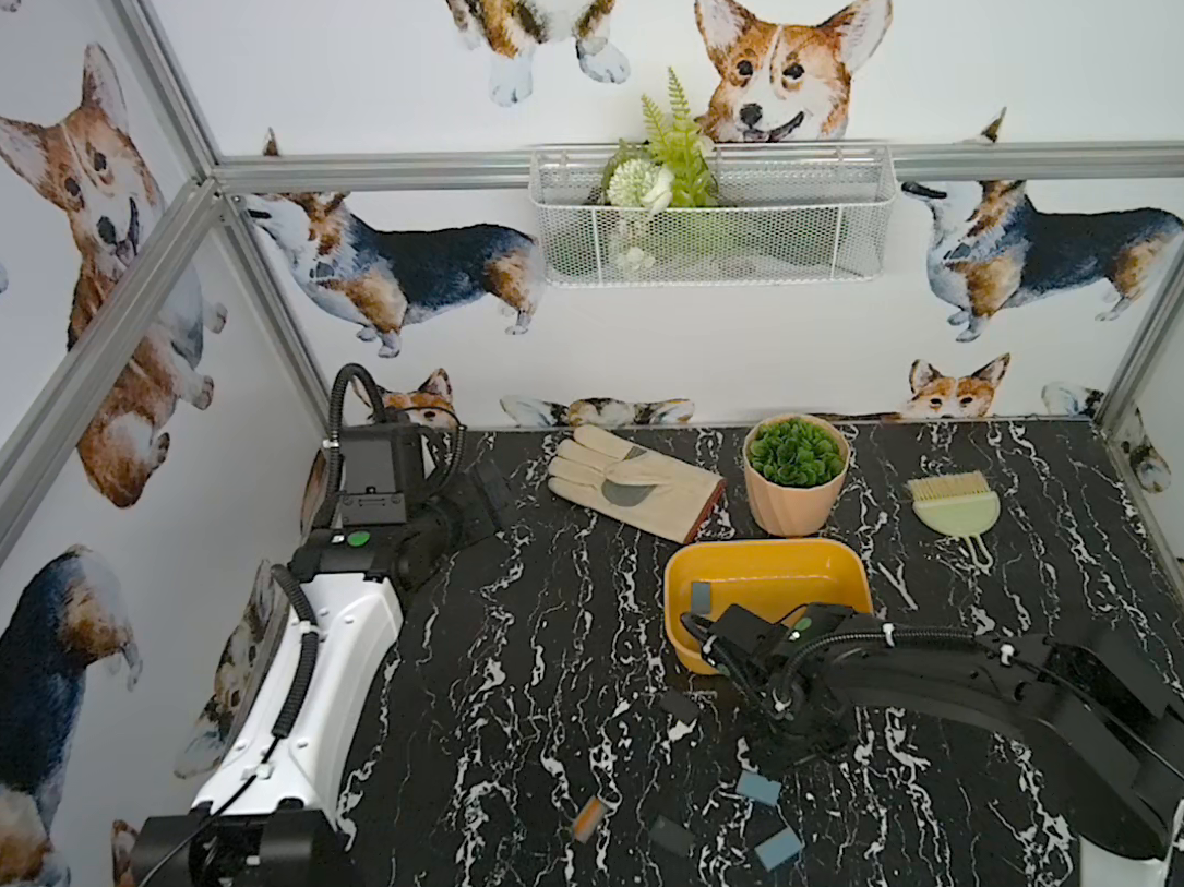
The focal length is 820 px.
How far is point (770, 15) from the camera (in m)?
0.849
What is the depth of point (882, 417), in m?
1.273
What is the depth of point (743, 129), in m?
0.938
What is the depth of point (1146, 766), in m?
0.507
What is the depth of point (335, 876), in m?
0.436
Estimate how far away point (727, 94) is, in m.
0.902
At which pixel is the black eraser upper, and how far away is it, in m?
(674, 700), 0.960 m
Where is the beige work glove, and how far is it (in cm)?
(597, 469), 117.4 cm
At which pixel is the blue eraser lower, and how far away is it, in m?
(782, 846), 0.849 m
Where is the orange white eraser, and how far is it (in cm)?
(589, 817), 86.5 cm
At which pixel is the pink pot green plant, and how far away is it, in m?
(796, 466), 1.043 m
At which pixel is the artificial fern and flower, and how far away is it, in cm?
(661, 179), 82.9 cm
